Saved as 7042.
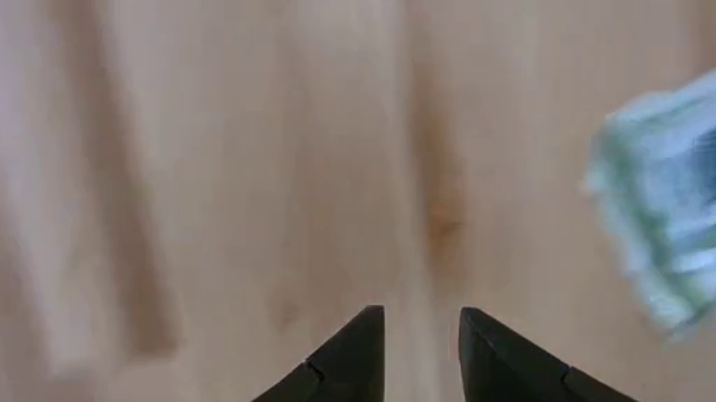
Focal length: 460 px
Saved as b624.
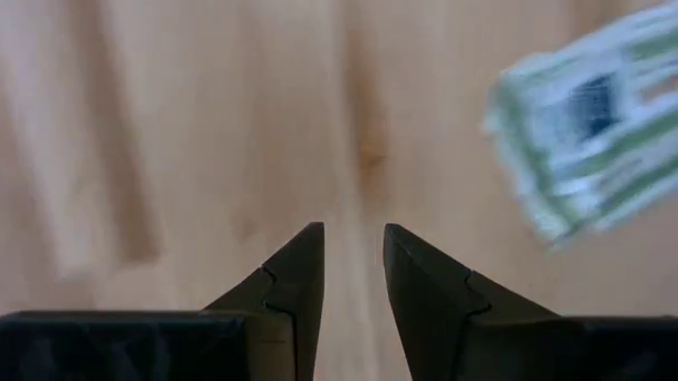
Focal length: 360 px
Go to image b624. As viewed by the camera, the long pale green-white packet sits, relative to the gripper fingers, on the right.
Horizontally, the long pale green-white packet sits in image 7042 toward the right.
